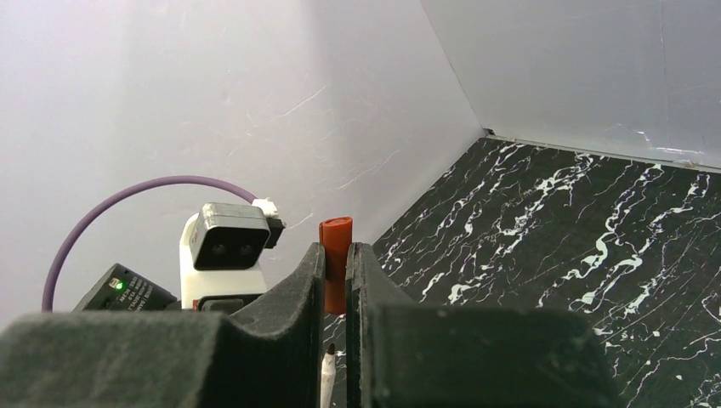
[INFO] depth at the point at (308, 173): 74 centimetres.
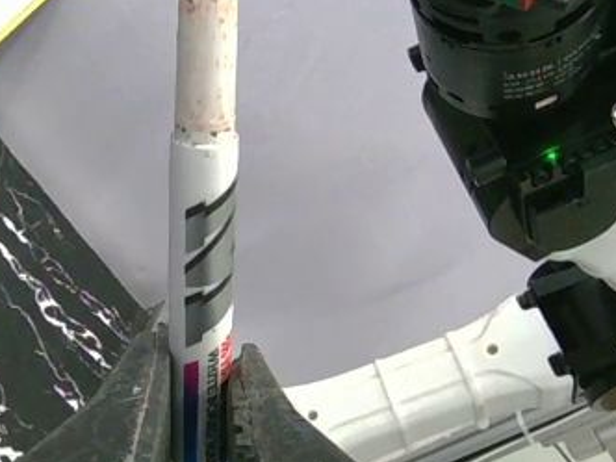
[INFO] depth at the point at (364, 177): 76 centimetres.
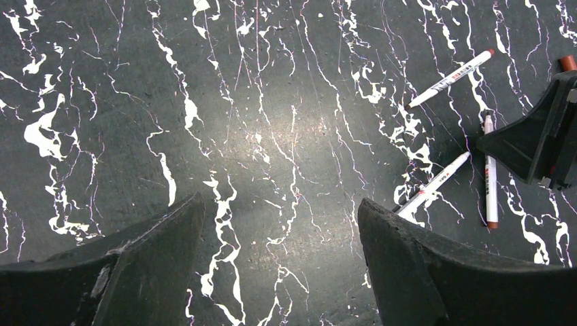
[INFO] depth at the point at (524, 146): 27 centimetres.
